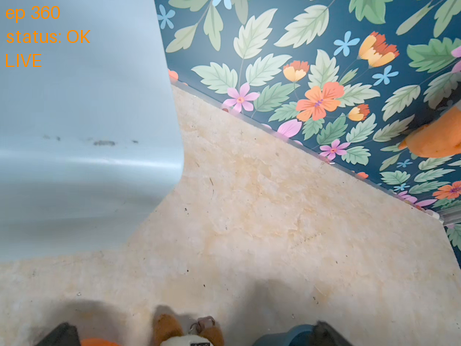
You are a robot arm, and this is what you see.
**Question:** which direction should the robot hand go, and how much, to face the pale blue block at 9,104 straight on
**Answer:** left: 7.3 centimeters, then up: 7.4 centimeters

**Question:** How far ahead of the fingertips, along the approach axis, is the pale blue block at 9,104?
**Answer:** roughly 3.8 centimeters

